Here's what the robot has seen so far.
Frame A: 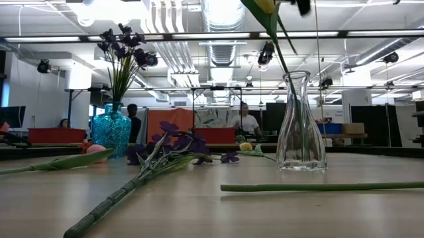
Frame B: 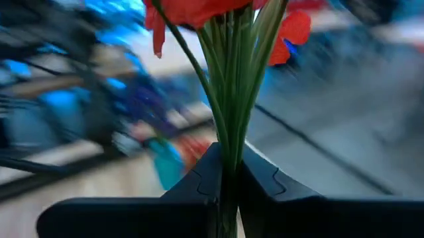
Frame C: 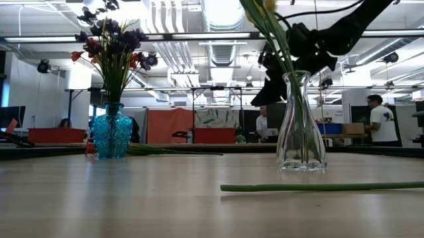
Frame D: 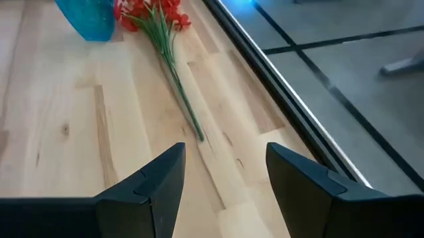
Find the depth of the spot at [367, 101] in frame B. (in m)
Approximately 2.49 metres.

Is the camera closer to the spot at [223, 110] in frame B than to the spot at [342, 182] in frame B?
Yes.

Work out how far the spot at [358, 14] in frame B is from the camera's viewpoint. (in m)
Approximately 2.83 metres.

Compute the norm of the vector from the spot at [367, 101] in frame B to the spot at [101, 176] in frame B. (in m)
Approximately 2.87 metres.

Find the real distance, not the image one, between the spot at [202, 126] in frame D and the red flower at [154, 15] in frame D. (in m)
Approximately 0.24 metres.

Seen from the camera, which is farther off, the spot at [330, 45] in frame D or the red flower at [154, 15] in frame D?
The spot at [330, 45] in frame D.

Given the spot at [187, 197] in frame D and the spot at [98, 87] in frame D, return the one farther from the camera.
The spot at [98, 87] in frame D.

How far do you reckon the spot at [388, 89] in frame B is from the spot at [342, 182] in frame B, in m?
Approximately 1.95 metres.

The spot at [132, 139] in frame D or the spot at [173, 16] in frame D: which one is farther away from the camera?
The spot at [173, 16] in frame D.

